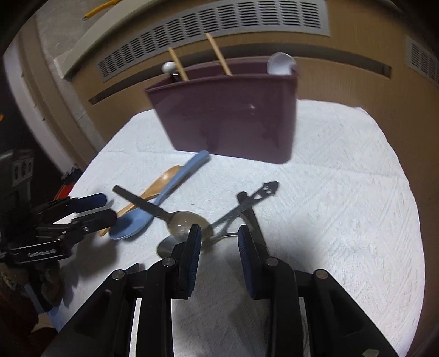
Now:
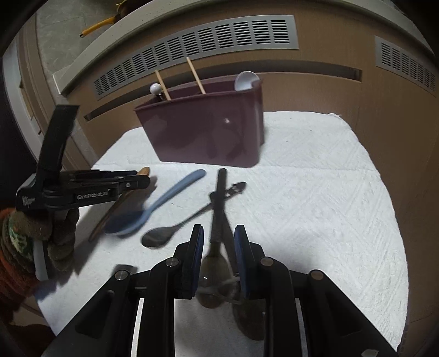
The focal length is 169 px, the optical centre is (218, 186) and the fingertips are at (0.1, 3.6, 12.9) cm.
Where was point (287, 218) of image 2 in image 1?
[325, 229]
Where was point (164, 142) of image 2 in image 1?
[180, 128]
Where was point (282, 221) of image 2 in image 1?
[320, 233]
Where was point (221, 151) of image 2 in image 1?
[250, 142]
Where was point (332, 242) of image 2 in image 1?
[368, 258]
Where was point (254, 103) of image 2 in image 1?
[294, 90]
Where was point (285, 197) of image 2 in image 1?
[322, 203]
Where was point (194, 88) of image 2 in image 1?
[216, 67]
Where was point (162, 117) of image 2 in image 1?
[177, 100]
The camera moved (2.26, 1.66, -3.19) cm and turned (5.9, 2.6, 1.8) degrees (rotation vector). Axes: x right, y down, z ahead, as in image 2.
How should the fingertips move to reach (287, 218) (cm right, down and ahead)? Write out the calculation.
In image 1: (325, 229)
Lens distortion: too large to triangulate
Estimated depth: about 15.9 cm
Right of the camera: about 7.0 cm
Down from the camera: about 3.2 cm
From the fingertips = (right, down, depth) - fingertips = (7.0, 3.2, 15.9) - (0.1, 3.6, 12.9) = (6.9, -0.4, 3.0) cm
Is that point where the fingertips would close? no
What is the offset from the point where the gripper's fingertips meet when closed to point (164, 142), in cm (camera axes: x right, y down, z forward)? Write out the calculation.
In image 1: (180, 128)
Lens distortion: small
With the camera's turn undone = (180, 128) rotated by (-5.9, -2.6, -1.8) degrees = (172, 148)
Parallax in x = 172 - 164 = 8 px, too small to triangulate
Estimated depth: about 24.6 cm
Right of the camera: about -8.3 cm
Down from the camera: about -6.8 cm
From the fingertips = (right, down, depth) - fingertips = (-8.3, -6.8, 24.6) - (0.1, 3.6, 12.9) = (-8.4, -10.4, 11.7) cm
Is that point where the fingertips would close? no
